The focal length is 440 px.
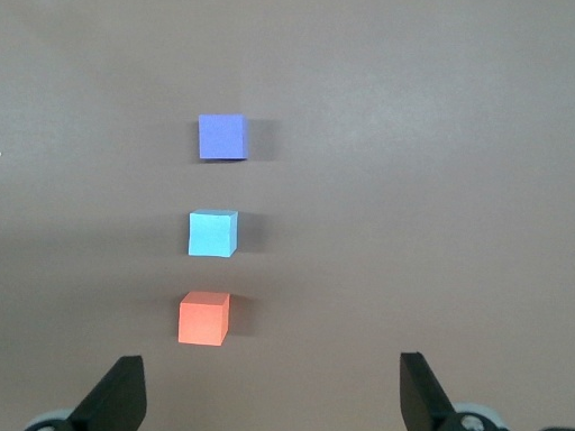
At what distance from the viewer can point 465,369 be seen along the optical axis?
0.686 metres

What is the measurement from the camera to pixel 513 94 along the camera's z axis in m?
0.623

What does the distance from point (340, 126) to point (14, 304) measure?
588mm

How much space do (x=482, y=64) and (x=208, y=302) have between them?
532 mm

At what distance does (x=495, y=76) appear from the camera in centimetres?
62.1

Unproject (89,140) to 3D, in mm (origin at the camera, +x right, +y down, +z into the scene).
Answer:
(-300, -114, 663)

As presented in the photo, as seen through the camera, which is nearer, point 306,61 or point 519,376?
point 306,61

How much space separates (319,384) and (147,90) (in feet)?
1.735

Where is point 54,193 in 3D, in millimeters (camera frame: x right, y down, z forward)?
(-359, -34, 677)

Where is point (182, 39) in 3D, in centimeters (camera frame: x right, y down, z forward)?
(-15.4, -25.9, 63.5)

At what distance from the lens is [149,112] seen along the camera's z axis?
65.2 cm

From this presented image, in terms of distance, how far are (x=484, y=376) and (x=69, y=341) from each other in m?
0.668

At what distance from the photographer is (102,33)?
0.639 m

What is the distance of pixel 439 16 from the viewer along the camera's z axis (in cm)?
61.3

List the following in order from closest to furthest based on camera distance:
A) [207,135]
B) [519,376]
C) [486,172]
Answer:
[207,135]
[486,172]
[519,376]

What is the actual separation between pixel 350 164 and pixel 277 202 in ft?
0.408

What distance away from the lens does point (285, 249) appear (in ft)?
2.207

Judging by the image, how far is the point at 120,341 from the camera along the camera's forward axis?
70.6 centimetres

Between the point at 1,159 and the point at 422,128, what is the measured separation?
2.106 feet

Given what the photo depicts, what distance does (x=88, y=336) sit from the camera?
2.321 ft

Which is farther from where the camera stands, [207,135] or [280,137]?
[280,137]

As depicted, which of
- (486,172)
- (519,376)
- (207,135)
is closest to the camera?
(207,135)

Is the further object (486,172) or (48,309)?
(48,309)
